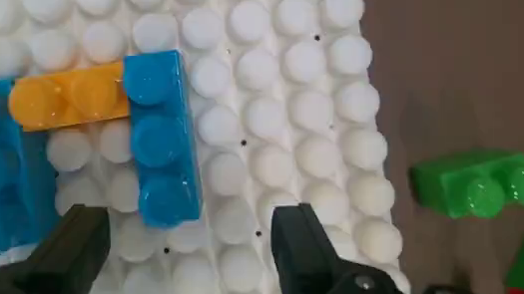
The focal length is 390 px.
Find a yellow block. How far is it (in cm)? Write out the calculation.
Pixel: (71, 99)
Opposite edges: (63, 70), (72, 127)
Span in pixels = √((72 − 63)² + (127 − 70)²) = 58 px
True span ≈ 3.1 cm
Distance from the camera = focal length × true span / span in pixels = 390 × 3.1 / 58 = 20.8 cm
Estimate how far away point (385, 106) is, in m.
0.292
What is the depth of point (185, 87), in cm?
23.1
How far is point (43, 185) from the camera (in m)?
0.229
